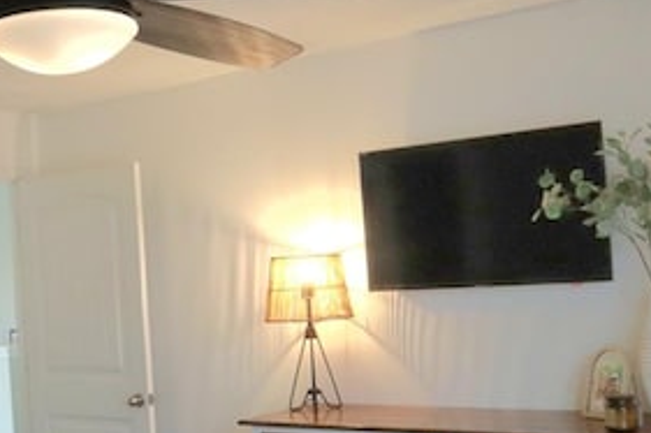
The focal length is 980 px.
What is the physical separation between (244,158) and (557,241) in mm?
1455

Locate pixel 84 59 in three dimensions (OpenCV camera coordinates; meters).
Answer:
(-0.49, -0.32, 1.94)

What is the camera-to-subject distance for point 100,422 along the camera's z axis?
14.9 feet

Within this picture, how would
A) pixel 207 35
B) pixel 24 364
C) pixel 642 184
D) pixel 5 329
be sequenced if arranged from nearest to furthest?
pixel 207 35 → pixel 642 184 → pixel 24 364 → pixel 5 329

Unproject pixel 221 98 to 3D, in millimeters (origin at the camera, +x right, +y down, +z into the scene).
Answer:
(-477, -536, 4445)

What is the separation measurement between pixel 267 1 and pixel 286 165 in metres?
1.08

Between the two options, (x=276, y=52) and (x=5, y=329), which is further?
(x=5, y=329)

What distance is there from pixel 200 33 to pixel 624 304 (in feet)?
6.41

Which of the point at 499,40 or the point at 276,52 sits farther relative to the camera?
the point at 499,40

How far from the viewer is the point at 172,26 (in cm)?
220

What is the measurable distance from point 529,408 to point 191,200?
1789 millimetres

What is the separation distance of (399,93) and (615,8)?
0.83 m

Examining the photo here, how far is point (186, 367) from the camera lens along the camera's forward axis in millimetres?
4523

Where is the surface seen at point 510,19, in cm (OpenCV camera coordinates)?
(66, -72, 374)

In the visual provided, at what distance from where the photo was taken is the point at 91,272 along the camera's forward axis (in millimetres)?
4580

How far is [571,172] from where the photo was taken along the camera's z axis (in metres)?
3.56

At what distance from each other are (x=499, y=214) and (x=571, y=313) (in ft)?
1.41

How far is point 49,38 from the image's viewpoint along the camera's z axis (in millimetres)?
1843

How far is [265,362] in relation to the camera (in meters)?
4.29

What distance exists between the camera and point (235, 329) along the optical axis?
438 cm

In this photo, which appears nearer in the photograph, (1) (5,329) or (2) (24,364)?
(2) (24,364)

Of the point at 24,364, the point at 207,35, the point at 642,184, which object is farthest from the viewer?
the point at 24,364

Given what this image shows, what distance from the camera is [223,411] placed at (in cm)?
441
